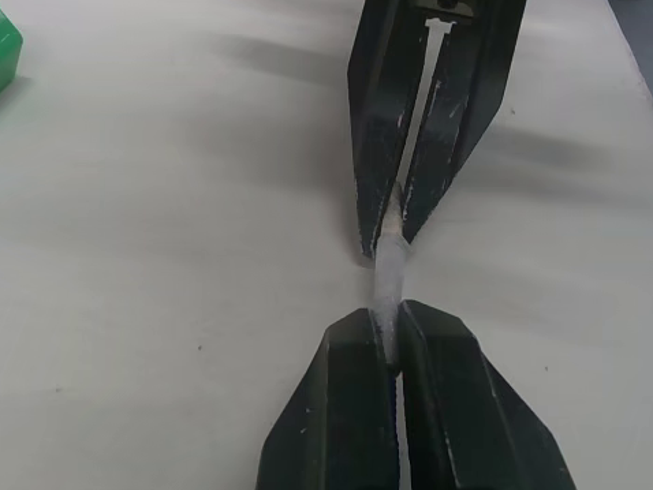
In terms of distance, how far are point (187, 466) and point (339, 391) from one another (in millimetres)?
34

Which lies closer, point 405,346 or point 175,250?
point 405,346

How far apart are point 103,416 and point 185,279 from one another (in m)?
0.03

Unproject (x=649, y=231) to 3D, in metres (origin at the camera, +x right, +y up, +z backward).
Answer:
(0.080, 0.003, -0.131)

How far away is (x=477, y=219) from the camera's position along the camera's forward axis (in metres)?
0.13

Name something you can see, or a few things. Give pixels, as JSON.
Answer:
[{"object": "thin blue lace", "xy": [391, 279]}]

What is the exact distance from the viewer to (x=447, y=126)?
0.11 meters

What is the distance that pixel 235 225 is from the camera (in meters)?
0.12

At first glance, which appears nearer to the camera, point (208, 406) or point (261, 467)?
point (261, 467)

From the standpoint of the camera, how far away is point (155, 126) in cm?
13.9

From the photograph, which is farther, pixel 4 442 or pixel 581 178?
pixel 581 178

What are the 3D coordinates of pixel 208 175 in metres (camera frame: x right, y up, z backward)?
(-0.028, 0.016, -0.128)

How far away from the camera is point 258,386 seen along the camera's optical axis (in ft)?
0.31

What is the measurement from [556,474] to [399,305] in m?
0.04

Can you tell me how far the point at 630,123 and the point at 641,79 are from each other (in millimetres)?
35

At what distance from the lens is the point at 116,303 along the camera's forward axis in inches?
4.09

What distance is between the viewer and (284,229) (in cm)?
11.8

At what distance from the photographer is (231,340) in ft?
0.33
